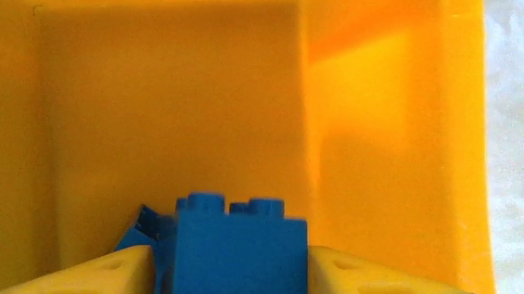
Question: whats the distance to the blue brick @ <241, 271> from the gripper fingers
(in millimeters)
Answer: 15mm

